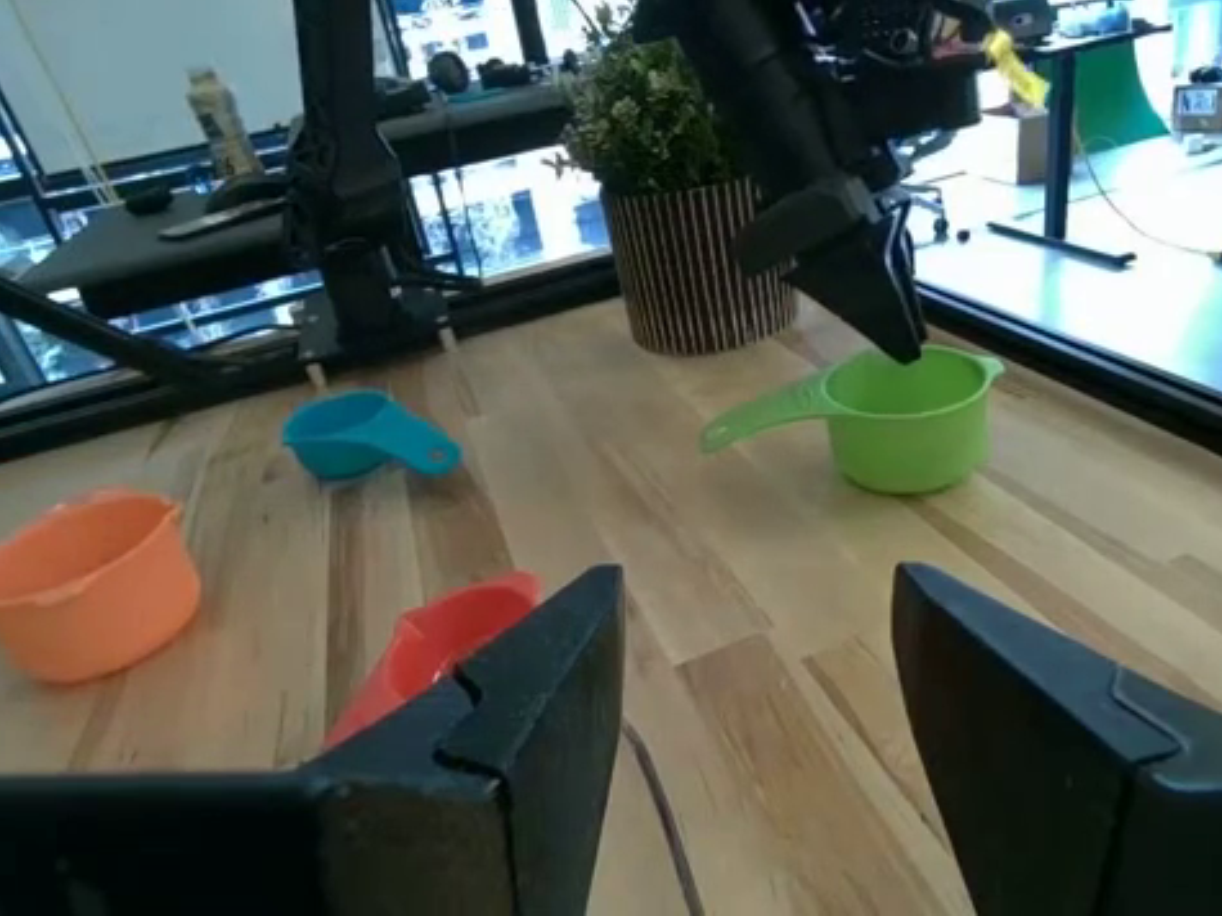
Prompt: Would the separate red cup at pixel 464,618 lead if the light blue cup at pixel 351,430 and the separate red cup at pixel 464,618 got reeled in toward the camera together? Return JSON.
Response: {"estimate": "yes"}

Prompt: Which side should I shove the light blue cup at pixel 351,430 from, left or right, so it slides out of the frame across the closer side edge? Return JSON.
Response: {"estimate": "right"}

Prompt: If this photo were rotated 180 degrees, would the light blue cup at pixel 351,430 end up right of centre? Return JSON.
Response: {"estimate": "yes"}

